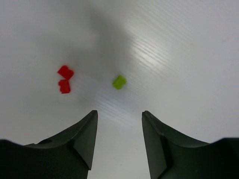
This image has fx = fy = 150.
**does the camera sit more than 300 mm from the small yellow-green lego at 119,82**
no

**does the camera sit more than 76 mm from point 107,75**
yes

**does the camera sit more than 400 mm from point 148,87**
no

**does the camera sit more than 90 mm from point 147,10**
yes

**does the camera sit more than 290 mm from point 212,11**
no

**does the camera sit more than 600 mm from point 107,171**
no

